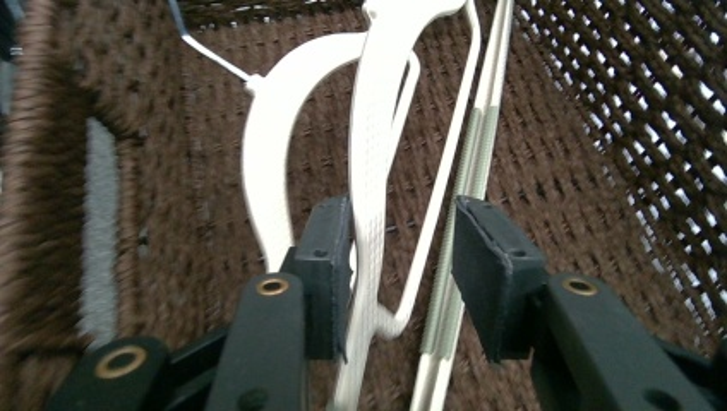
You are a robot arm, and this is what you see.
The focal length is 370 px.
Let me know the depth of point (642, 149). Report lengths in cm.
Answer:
21.1 cm
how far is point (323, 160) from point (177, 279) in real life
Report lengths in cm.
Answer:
10.4 cm
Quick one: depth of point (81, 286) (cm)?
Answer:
10.4 cm
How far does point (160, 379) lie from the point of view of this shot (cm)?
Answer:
5.4 cm
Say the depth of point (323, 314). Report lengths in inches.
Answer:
3.0 in
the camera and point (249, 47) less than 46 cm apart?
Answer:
yes
